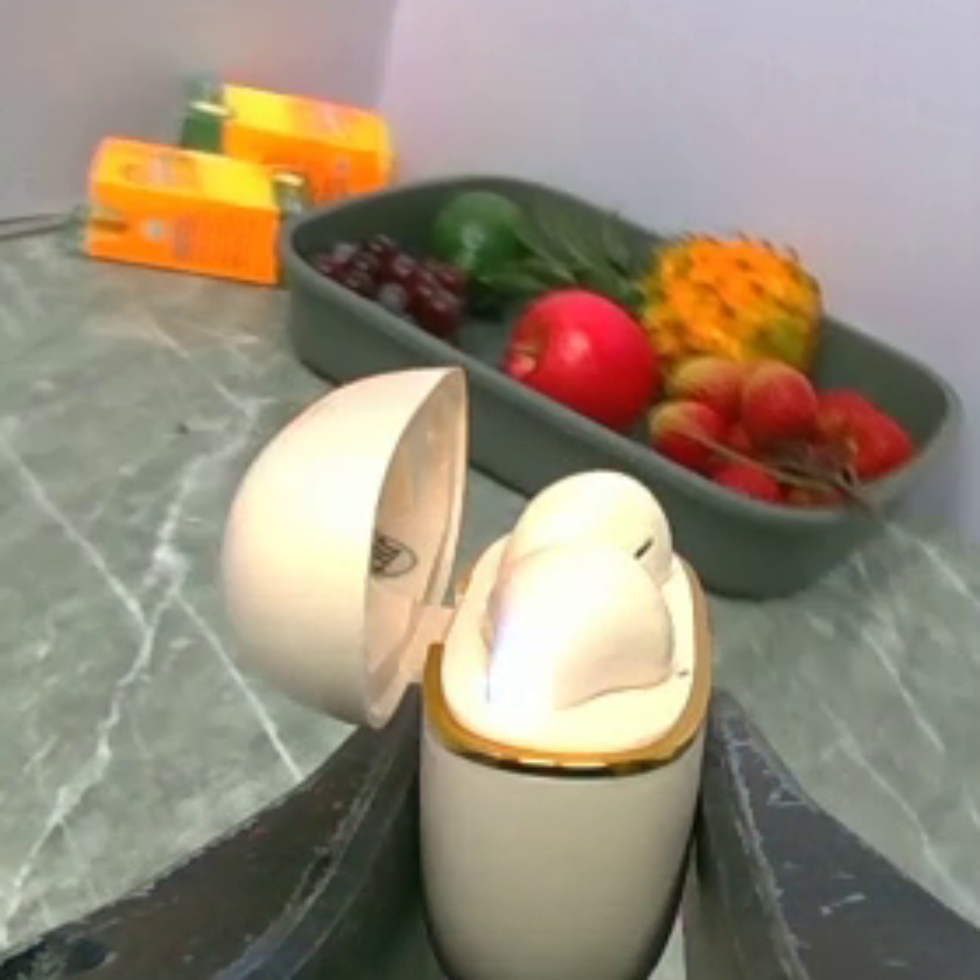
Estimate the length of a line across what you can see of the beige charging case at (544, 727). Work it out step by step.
Physical span ≈ 5.7 cm
Edge pixels: (332, 392), (671, 927)
Span in pixels = √((671 − 332)² + (927 − 392)²) = 633 px
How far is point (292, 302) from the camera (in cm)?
70.3
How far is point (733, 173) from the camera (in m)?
0.835
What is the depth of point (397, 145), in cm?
96.8
